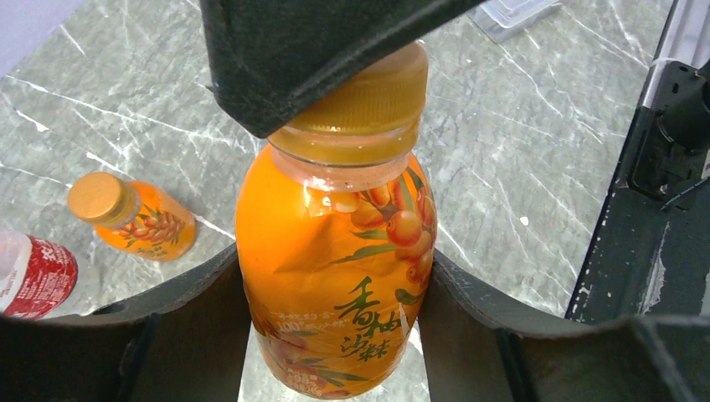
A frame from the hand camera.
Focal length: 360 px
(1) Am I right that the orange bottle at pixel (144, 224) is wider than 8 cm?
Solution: No.
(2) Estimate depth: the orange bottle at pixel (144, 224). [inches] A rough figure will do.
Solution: Roughly 12 in.
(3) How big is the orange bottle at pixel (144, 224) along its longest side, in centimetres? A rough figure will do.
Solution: Roughly 12 cm.
